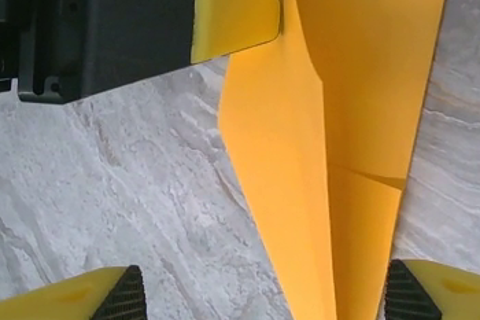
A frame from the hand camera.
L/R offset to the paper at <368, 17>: Right 39 millimeters
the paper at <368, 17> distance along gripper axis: 119 millimeters
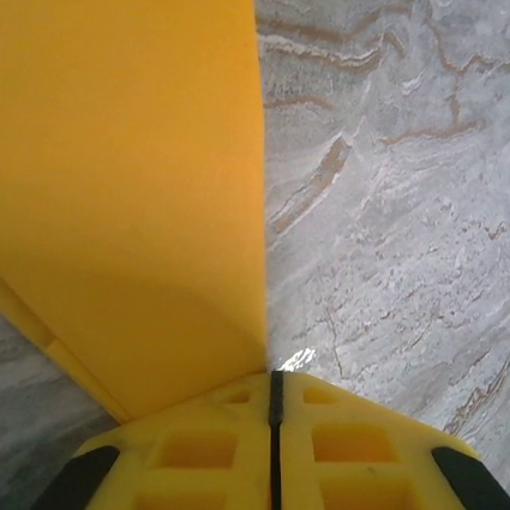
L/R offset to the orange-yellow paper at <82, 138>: Left 24 millimeters
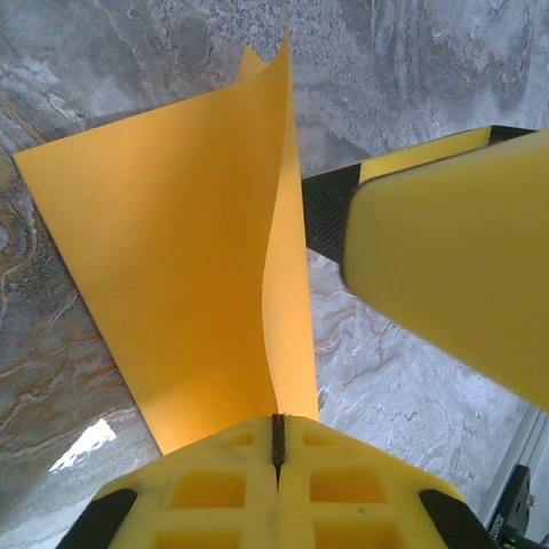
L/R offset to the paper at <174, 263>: Left 24 millimeters
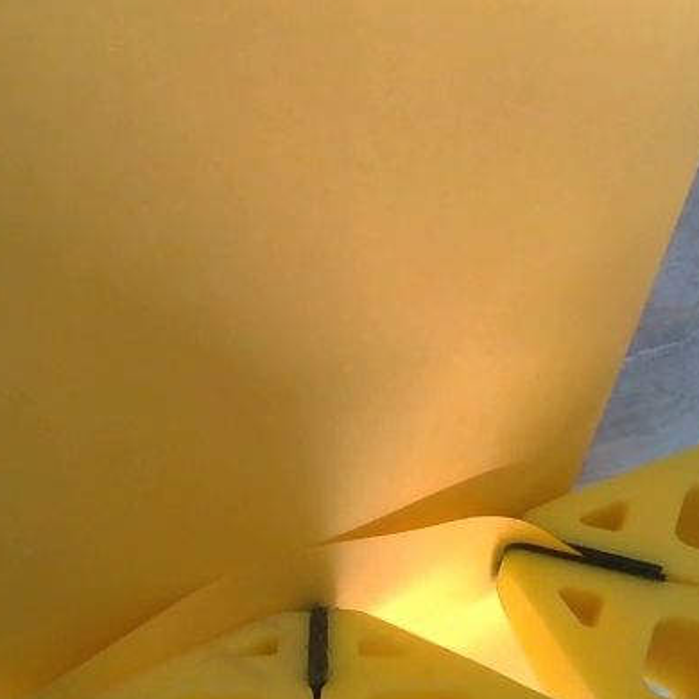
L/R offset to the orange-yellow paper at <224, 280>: Left 8 millimeters
